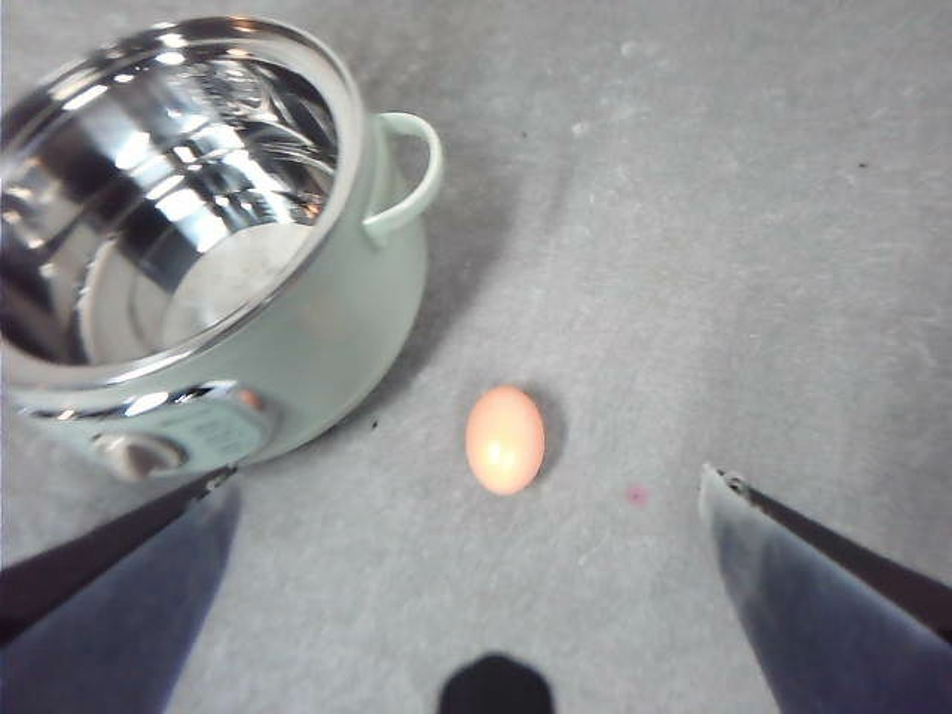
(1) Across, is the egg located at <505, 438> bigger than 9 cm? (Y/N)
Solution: N
